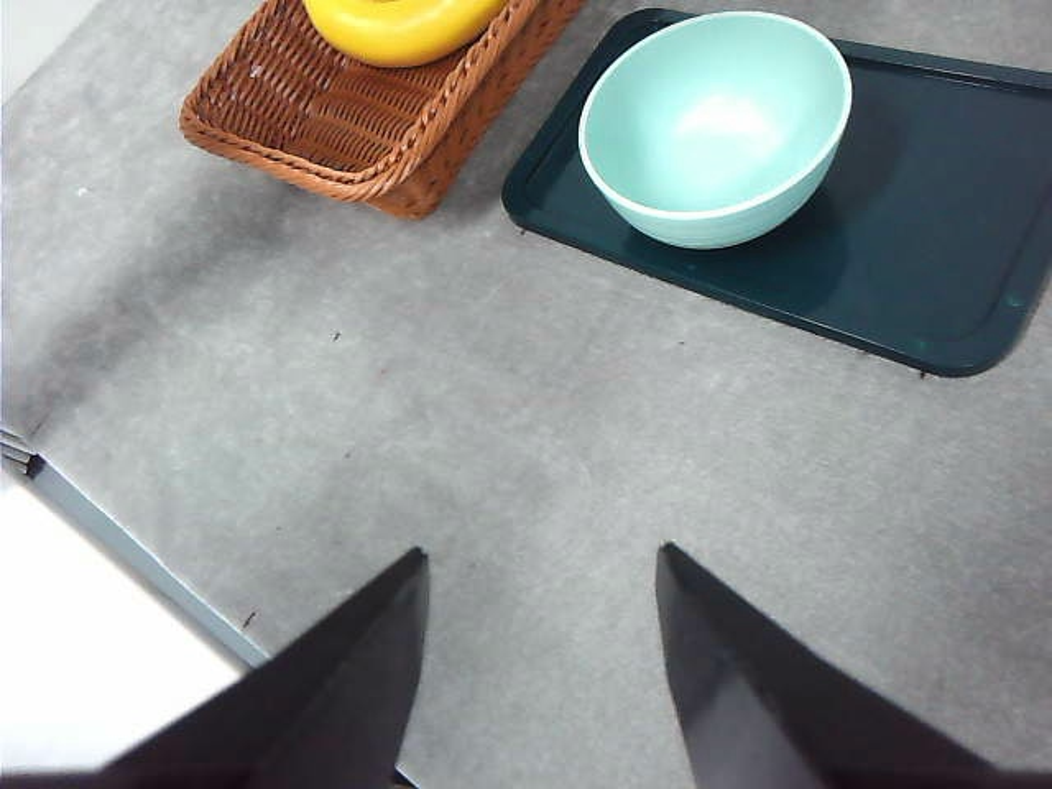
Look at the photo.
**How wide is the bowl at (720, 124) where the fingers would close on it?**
11.9 centimetres

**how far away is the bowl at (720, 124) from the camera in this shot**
38.4 centimetres

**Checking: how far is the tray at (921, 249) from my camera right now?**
33.5 centimetres

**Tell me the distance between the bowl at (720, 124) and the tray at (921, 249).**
11.8 centimetres

